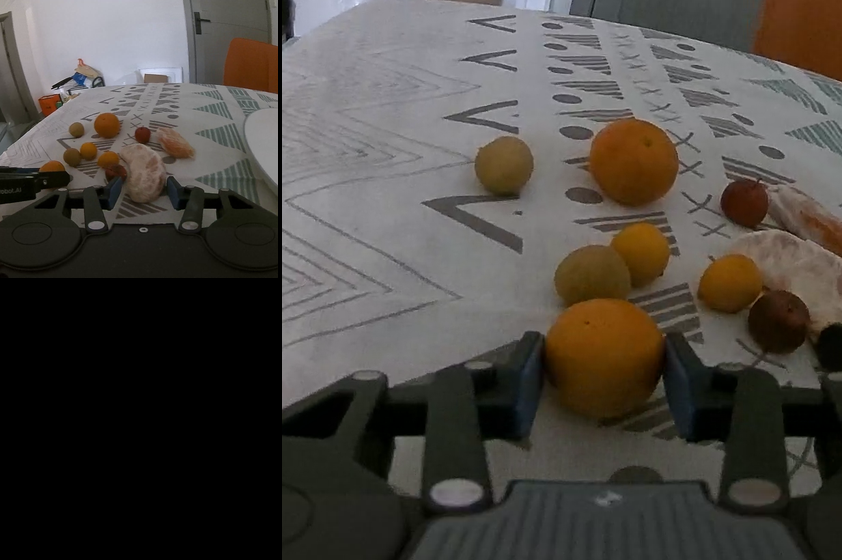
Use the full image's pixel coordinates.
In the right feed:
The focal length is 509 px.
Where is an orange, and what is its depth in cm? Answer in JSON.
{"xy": [605, 355], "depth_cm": 13.2}
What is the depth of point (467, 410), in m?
0.08
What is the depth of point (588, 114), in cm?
29.8
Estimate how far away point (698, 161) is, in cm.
28.5
